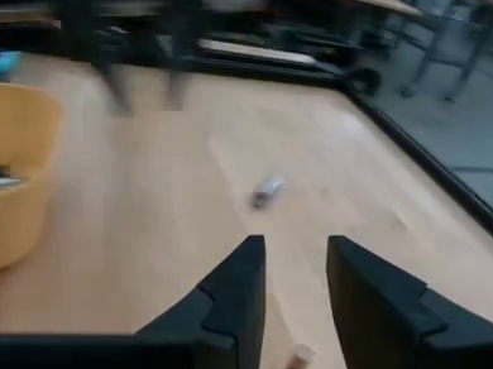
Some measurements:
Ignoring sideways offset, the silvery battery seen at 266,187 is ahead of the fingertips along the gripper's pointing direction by 28.2 cm.
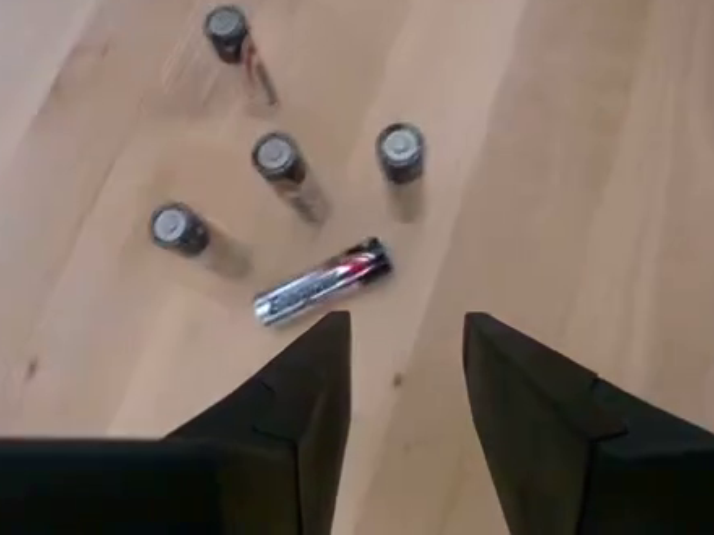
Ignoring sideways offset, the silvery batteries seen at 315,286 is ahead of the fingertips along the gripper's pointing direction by 7.2 cm.
